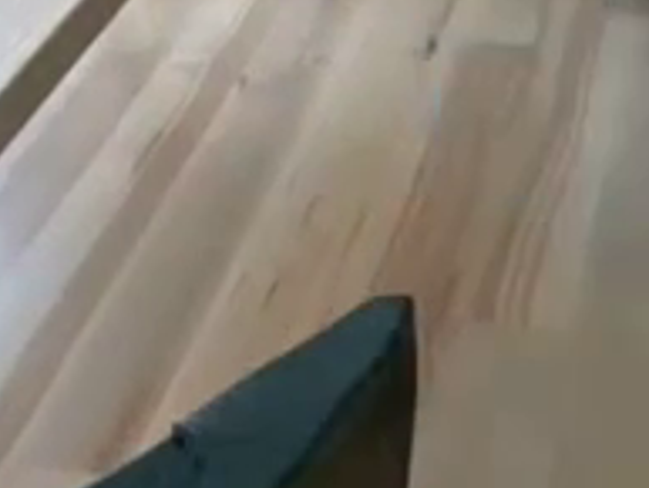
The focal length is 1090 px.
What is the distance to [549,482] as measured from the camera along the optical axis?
32.1 centimetres

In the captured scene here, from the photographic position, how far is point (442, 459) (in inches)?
13.25

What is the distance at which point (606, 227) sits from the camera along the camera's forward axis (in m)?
0.390

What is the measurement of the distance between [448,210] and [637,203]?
7.2cm

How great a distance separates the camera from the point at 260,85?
0.504 metres

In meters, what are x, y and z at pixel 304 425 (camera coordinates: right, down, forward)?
(-0.001, 0.012, 0.079)

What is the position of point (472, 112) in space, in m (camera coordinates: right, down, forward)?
(0.063, -0.056, 0.459)

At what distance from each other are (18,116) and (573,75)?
262 mm

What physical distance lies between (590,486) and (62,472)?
0.542 ft

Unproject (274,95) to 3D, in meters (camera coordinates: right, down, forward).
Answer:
(-0.020, -0.066, 0.498)

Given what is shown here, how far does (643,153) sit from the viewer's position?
415 millimetres

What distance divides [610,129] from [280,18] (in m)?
0.190

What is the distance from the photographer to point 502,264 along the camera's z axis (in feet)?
1.279

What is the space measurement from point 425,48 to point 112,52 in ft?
0.509

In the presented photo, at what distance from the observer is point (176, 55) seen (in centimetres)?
53.8

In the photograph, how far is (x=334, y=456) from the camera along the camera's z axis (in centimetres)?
7.8

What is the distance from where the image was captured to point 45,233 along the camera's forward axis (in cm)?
46.1
